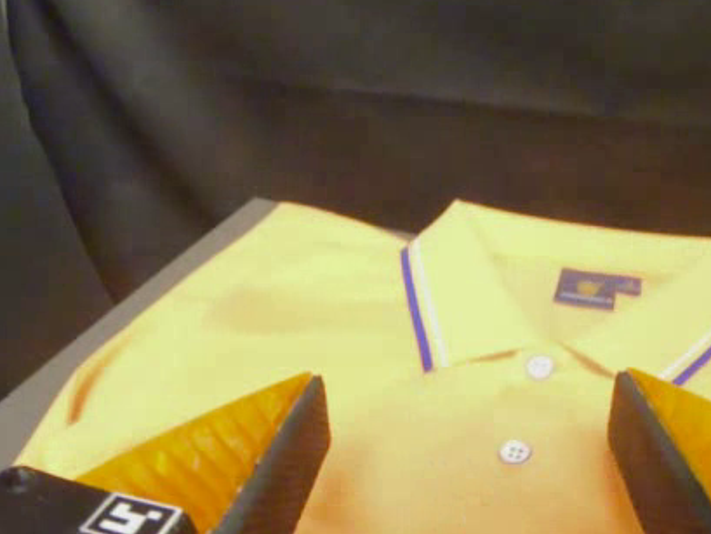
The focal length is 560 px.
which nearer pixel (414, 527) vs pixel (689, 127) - Pixel (414, 527)
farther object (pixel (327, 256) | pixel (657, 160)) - Pixel (657, 160)
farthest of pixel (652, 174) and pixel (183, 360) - Pixel (652, 174)
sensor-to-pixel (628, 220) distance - 57cm
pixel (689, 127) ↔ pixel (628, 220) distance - 15cm
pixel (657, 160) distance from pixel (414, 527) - 51cm
